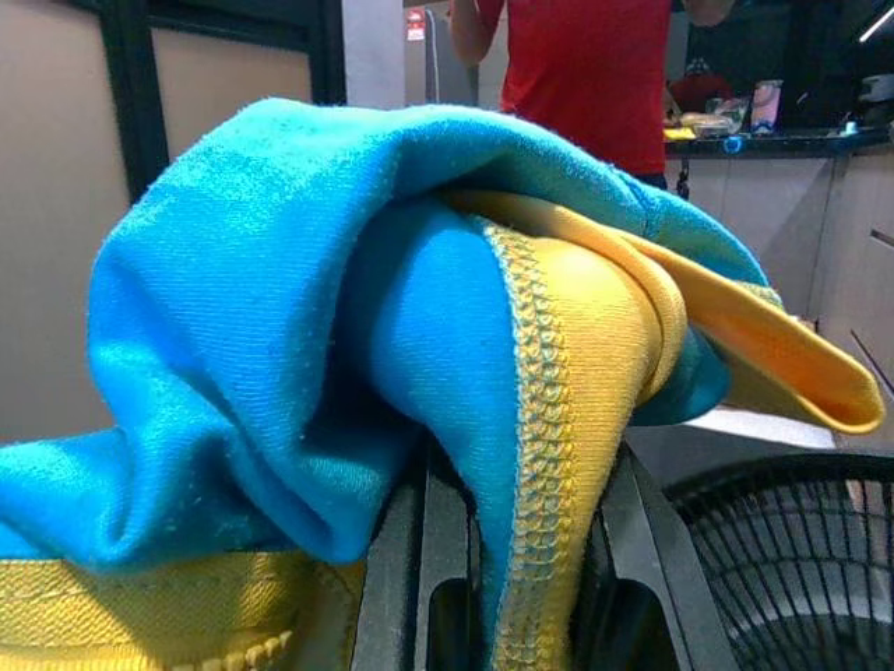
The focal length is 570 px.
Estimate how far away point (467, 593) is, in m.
0.064
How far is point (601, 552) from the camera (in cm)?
6.7
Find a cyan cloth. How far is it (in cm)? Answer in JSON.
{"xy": [296, 311], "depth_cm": 6.6}
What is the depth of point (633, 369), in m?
0.070
